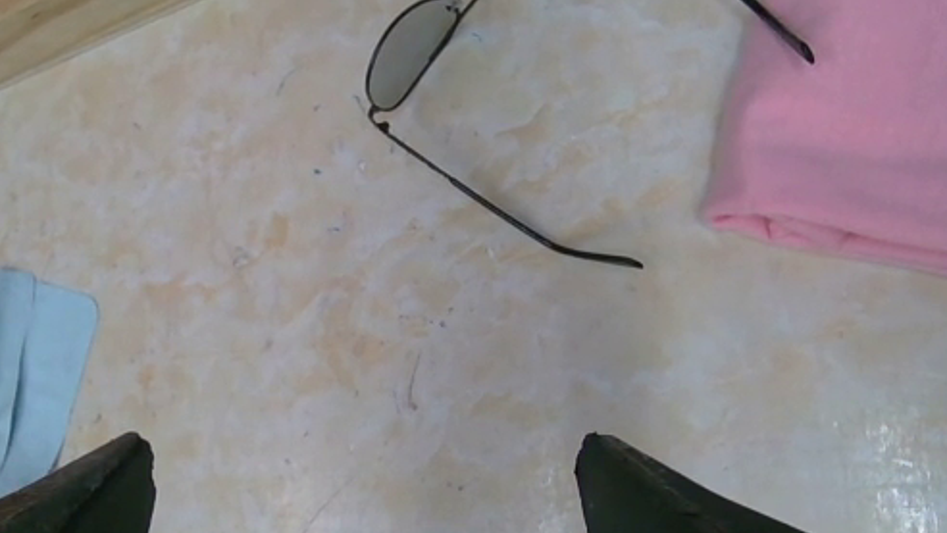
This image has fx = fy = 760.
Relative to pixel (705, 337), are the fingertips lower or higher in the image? lower
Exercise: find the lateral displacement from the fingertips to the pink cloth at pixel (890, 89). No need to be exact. right: 18 cm
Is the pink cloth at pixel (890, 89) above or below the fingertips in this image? above
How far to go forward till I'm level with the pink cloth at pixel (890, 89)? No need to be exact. 16 cm
